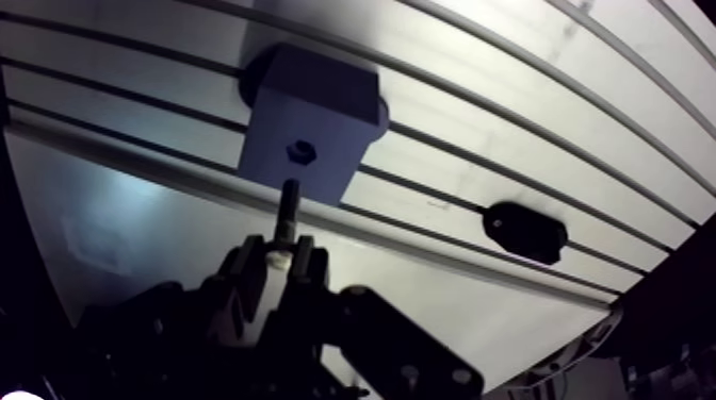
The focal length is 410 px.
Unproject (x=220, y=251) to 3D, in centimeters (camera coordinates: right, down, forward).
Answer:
(-14.4, 4.4, 42.4)

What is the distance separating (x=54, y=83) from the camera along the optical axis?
0.290 meters

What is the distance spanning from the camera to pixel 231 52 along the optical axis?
0.910 feet

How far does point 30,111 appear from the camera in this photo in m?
0.312

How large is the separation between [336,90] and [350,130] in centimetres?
2.9

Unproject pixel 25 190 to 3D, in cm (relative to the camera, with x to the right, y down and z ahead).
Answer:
(-39.4, -2.4, 37.2)

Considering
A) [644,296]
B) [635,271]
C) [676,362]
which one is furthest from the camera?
[676,362]

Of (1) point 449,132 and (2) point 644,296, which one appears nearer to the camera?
(1) point 449,132

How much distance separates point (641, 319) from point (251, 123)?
3060mm

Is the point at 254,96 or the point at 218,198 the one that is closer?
the point at 254,96

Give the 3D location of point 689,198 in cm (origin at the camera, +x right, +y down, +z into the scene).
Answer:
(37.9, -1.4, 34.4)

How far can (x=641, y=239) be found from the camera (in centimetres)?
39.8

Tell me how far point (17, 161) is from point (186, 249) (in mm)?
232

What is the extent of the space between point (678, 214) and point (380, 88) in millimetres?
382

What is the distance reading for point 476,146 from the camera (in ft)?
1.069

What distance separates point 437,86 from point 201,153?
0.210 m

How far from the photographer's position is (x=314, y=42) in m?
0.271

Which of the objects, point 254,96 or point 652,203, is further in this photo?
point 652,203

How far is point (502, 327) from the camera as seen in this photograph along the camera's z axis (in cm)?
51.2

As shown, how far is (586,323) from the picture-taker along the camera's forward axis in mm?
503

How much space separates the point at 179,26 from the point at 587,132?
0.339m

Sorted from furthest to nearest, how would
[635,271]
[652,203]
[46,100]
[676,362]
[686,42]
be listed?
[676,362] > [635,271] > [652,203] > [46,100] > [686,42]

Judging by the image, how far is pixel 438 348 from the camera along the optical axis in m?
0.103
